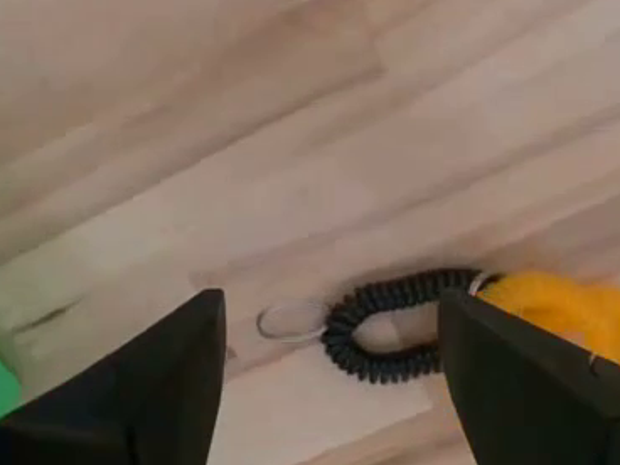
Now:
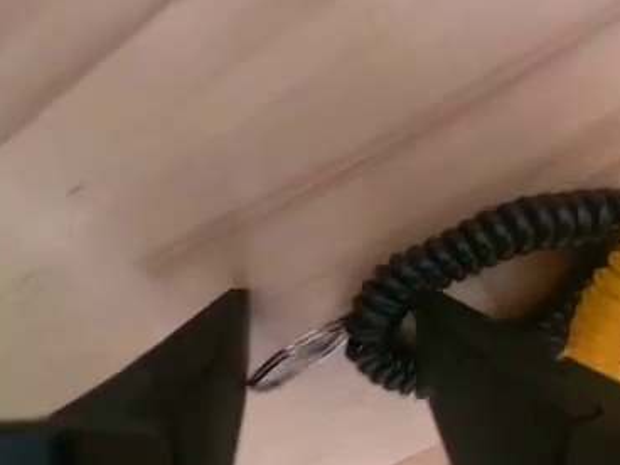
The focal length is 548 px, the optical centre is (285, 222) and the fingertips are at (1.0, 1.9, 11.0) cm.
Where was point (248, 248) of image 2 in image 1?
[264, 276]
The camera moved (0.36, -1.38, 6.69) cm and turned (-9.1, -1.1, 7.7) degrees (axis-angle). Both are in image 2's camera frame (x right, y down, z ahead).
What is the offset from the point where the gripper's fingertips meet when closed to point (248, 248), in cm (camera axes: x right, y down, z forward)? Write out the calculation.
Same point in image 1: (264, 276)
Lens distortion: small
Without the rotation = (264, 276) rotated by (9.1, 1.1, -7.7) degrees = (276, 191)
Shift in y = 191 - 248 = -57 px
Pixels from centre = 191 - 222 = -31 px
Depth = (focal length · move down - pixels from centre · move ahead) / shift = (548 · (-1.38) - (-31) · 6.69) / (-57) = (-756.24 - (-207.39)) / (-57) = -548.85 / (-57) = 9.6 cm
Right of the camera = (x - centre x) · depth / focal length = (248 - 285) · 9.6 / 548 = -0.6 cm
Down from the camera = (y - centre y) · depth / focal length = (248 - 222) · 9.6 / 548 = 0.5 cm
Offset = (right, down, depth) - fingertips = (-0.6, 0.5, 9.6) - (1.0, 1.9, 11.0) = (-1.6, -1.4, -1.4) cm
Between the fingers? no
